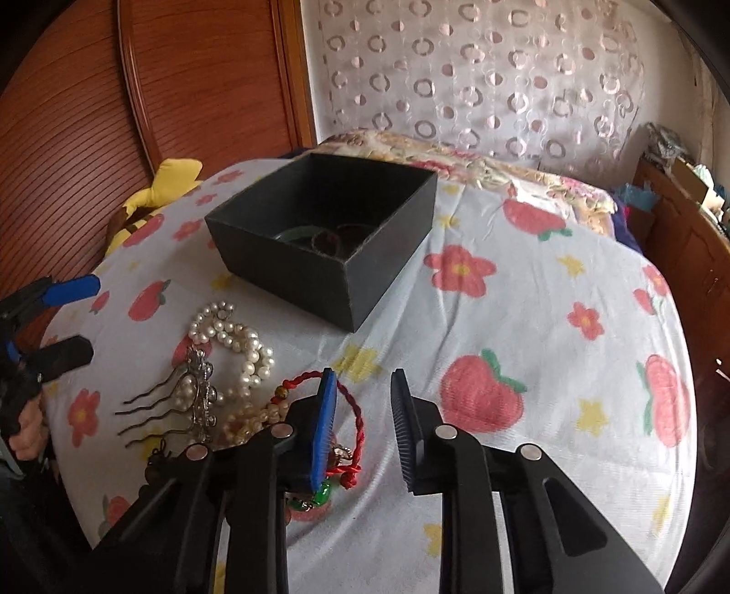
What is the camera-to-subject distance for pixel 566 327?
16.0 centimetres

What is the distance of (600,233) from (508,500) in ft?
3.35

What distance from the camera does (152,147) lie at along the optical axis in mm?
564

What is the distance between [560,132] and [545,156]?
0.750ft

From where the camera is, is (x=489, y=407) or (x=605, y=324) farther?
(x=605, y=324)

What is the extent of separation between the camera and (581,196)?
0.81 m

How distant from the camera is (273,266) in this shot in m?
0.16

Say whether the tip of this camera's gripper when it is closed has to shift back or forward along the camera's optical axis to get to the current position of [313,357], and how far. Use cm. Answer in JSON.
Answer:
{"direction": "forward", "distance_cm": 3.2}

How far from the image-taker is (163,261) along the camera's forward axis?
24.6 centimetres

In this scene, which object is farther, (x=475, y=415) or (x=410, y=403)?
(x=475, y=415)

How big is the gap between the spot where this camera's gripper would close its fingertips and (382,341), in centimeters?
4.2

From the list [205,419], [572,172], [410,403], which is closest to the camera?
[410,403]

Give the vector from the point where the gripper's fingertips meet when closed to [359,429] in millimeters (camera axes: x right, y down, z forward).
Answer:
(-3, 19, -8)

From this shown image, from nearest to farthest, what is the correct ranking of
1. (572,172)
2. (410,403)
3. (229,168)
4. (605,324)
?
(410,403)
(605,324)
(229,168)
(572,172)

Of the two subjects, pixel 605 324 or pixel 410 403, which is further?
pixel 605 324

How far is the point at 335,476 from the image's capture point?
11.4cm

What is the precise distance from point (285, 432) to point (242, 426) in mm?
60

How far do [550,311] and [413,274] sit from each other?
107mm

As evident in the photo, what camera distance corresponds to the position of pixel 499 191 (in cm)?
81.4

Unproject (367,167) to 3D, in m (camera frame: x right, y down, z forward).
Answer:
(0.004, -0.118, 0.217)

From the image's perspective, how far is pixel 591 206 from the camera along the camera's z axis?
76.5 centimetres

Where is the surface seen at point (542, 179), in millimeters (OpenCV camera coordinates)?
(753, -541, 918)

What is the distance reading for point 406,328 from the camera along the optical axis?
171 millimetres

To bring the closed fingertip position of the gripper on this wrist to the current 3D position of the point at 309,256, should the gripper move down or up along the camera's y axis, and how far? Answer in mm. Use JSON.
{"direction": "up", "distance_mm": 62}

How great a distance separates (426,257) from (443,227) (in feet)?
0.16

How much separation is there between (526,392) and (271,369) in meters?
0.15

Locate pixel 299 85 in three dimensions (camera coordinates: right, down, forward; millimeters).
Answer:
(-485, -1681, 1592)
